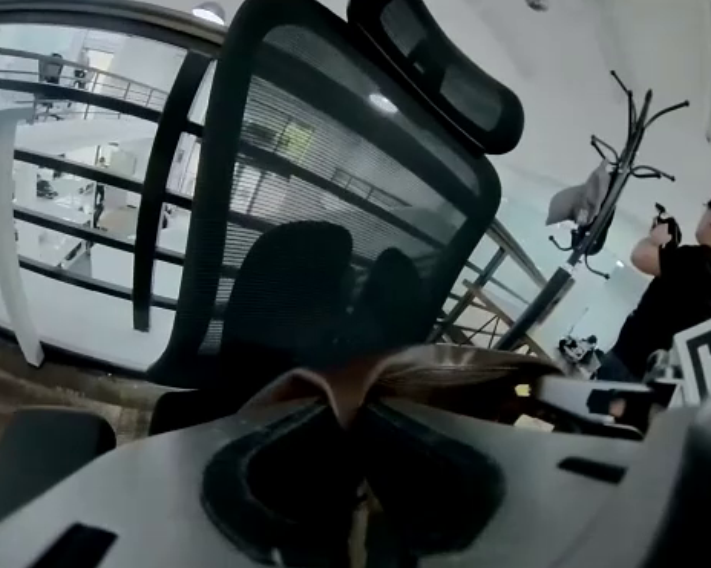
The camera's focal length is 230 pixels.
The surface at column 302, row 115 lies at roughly 209 mm from the camera.
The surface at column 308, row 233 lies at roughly 261 mm from the camera.
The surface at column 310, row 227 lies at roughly 260 mm from the camera.
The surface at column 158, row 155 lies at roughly 382 mm from the camera.
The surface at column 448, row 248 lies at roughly 403 mm from the camera.
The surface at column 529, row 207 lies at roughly 3073 mm from the camera.
